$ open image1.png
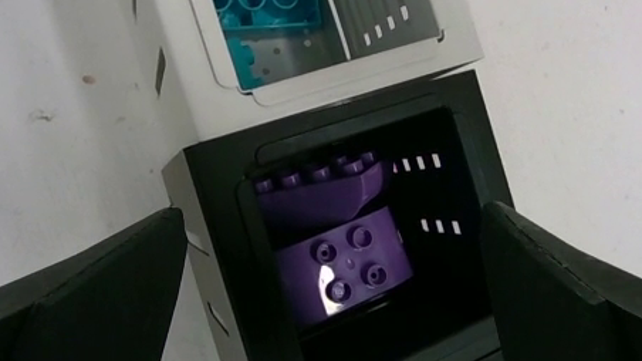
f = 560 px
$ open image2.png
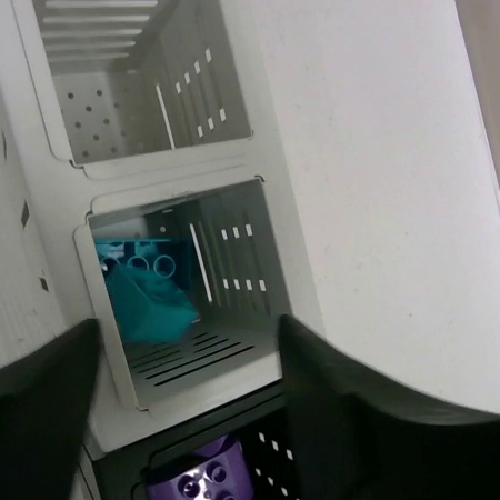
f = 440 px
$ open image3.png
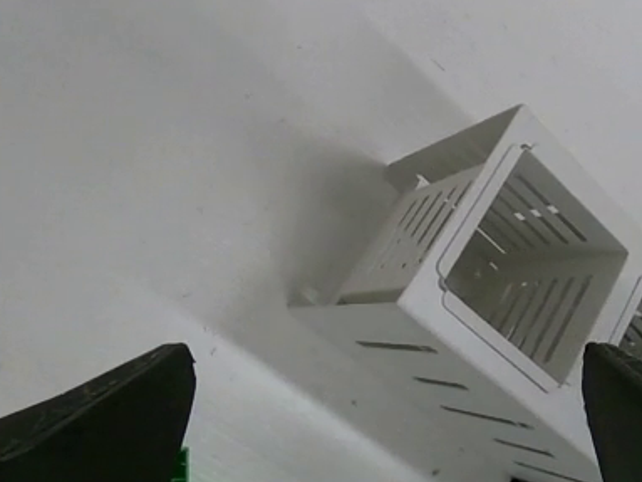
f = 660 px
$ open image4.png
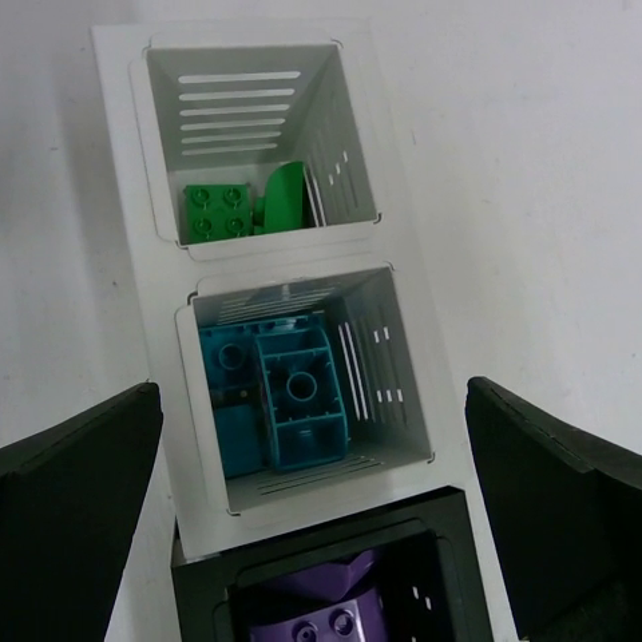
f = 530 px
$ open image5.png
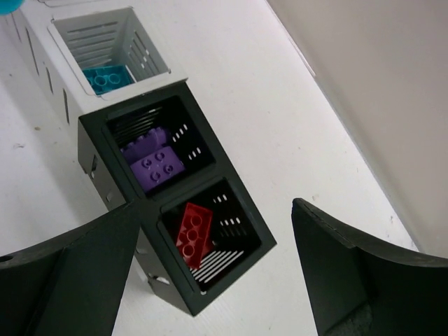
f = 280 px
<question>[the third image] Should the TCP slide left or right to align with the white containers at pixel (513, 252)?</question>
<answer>right</answer>
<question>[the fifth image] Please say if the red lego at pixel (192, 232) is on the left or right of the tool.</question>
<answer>left</answer>
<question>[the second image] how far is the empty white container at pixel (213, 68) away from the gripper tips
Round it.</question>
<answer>~5 in</answer>
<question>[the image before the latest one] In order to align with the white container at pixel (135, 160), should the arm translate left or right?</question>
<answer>left</answer>
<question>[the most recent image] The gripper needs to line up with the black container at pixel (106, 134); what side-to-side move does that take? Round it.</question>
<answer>left 4 in</answer>
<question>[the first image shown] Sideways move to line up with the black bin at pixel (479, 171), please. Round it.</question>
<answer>right 2 in</answer>
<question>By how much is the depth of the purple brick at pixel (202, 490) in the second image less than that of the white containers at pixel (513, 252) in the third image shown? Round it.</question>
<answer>6 in</answer>
